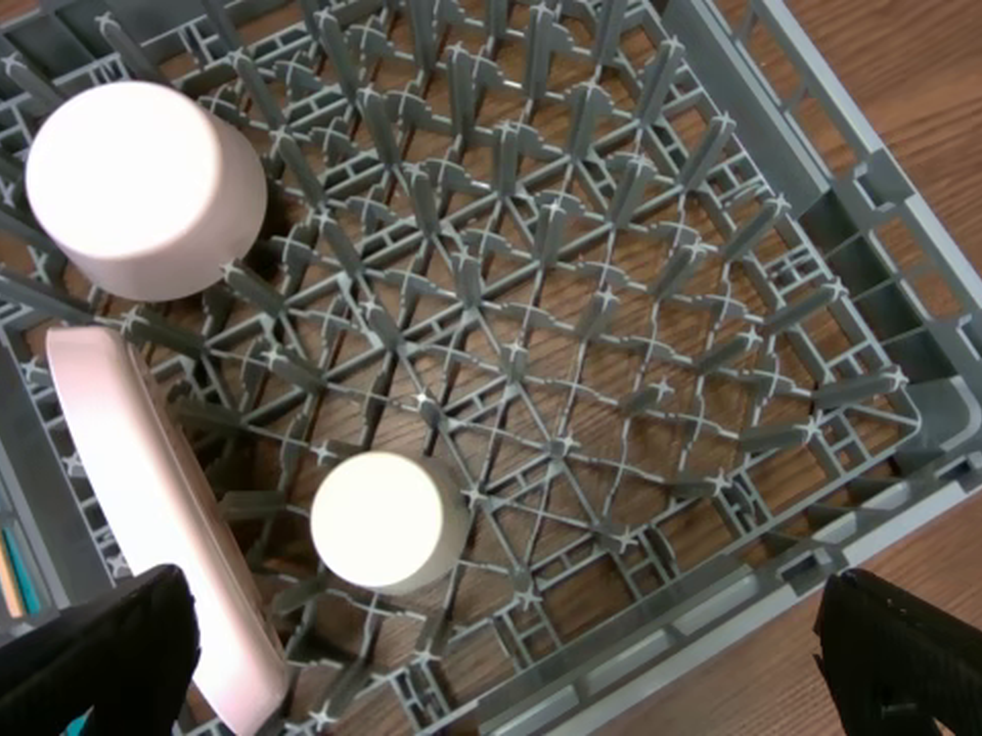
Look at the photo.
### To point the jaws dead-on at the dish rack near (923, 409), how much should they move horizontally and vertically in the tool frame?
Right 24.4cm, down 11.5cm.

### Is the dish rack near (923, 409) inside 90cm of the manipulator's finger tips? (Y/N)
Y.

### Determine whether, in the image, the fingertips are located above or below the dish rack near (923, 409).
Below.

